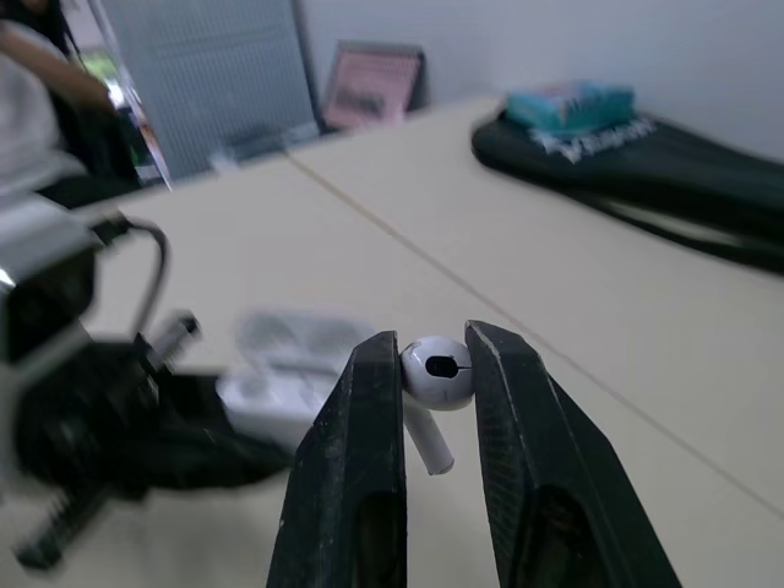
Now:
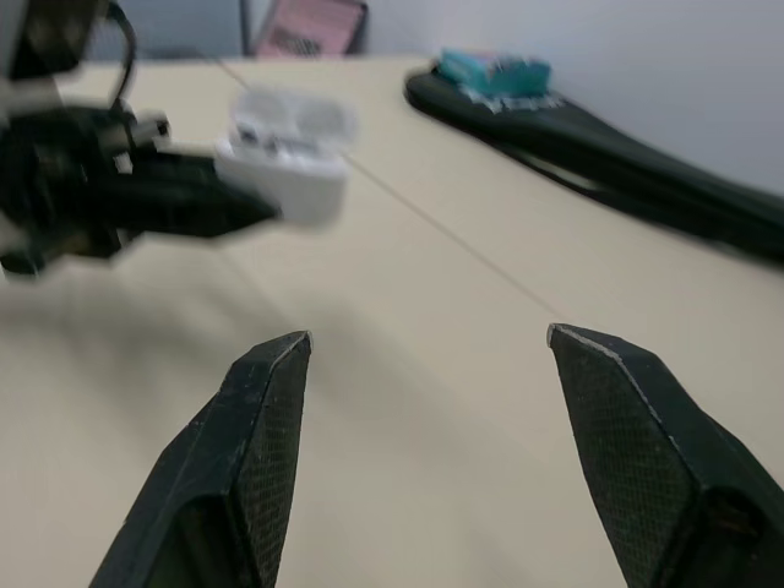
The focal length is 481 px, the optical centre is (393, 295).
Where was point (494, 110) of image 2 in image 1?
[572, 158]
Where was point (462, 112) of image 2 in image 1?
[535, 166]
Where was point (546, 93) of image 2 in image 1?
[634, 118]
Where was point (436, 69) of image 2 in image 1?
[504, 114]
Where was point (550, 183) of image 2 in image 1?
[649, 236]
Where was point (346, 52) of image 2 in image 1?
[408, 107]
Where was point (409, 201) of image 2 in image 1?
[485, 296]
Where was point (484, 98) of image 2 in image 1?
[559, 143]
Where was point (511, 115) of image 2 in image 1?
[592, 162]
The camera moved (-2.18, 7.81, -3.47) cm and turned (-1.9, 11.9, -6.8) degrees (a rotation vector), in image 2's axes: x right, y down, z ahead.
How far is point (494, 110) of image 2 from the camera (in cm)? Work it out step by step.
Same point in image 1: (572, 158)
Lens distortion: small
Without the rotation = (572, 158) rotated by (1.9, -11.9, 6.8) degrees = (481, 164)
Parallax in y = 164 - 110 = 54 px
Pixels from centre = 164 - 295 = -131 px
Depth = (focal length × move down - pixels from centre × move ahead) / parallax = (481 × 7.81 - (-131) × (-3.47)) / 54 = (3756.61 - 454.57) / 54 = 3302.04 / 54 = 61.1 cm
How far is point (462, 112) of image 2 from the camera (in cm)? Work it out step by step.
Same point in image 1: (535, 166)
Lens distortion: small
Without the rotation = (535, 166) rotated by (1.9, -11.9, 6.8) degrees = (447, 166)
Parallax in y = 166 - 112 = 54 px
Pixels from centre = 166 - 295 = -129 px
Depth = (focal length × move down - pixels from centre × move ahead) / parallax = (481 × 7.81 - (-129) × (-3.47)) / 54 = (3756.61 - 447.63) / 54 = 3308.98 / 54 = 61.3 cm
